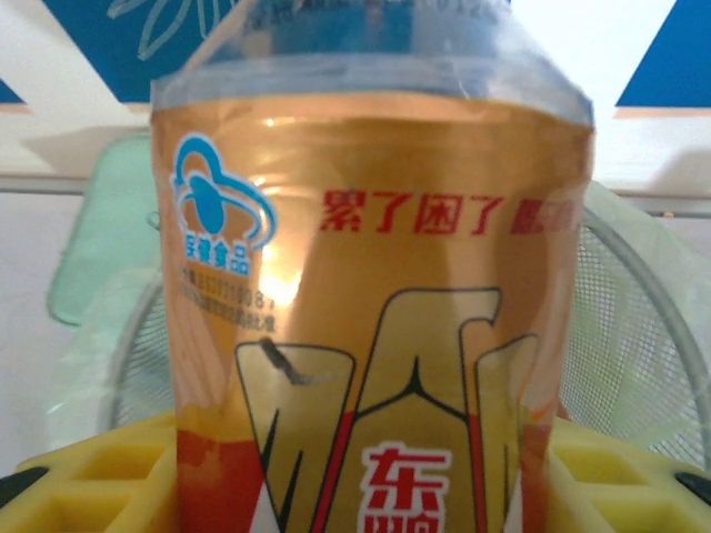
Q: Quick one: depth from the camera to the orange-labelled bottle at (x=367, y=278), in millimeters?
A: It's about 54 millimeters away.
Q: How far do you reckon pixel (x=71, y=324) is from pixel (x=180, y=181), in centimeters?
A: Roughly 45.7 centimeters in a straight line.
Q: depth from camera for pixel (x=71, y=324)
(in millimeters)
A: Looks like 432 millimeters.
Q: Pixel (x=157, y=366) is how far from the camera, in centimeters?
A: About 22.0 centimeters.
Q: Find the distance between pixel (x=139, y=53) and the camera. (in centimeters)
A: Close to 43.7 centimeters.
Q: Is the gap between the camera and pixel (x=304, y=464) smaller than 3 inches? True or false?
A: true
